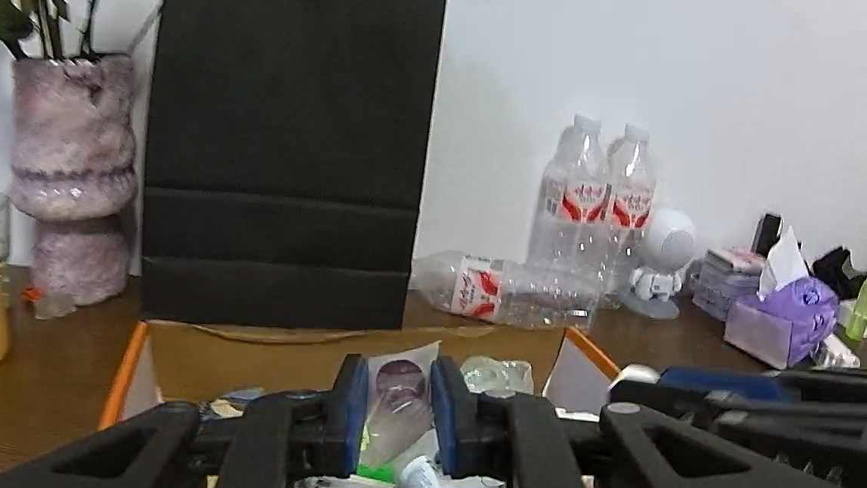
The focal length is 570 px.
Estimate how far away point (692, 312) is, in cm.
69.4
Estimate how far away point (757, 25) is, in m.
0.650
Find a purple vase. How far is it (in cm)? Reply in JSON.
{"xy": [74, 140], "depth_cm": 44.2}
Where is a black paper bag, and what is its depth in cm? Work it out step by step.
Location: (289, 106)
Edge pixels: (147, 138), (423, 167)
Apparent size = sqrt((423 - 147)^2 + (167 - 138)^2) = 278 px
Real size ≈ 25.0 cm
Depth = focal length * real size / apparent size = 570 * 25.0 / 278 = 51.3 cm
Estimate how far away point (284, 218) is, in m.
0.506
